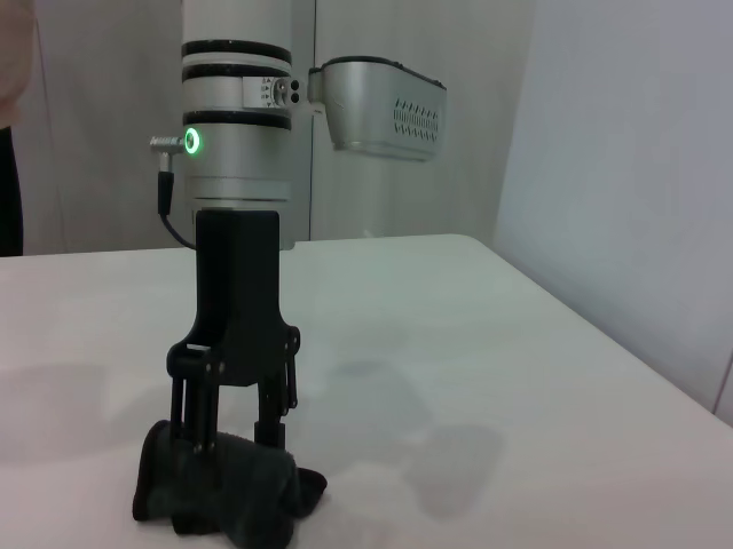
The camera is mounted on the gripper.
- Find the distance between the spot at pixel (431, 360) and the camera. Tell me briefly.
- 58.7 cm, roughly.
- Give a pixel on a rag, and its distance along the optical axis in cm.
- (223, 498), 38.7 cm
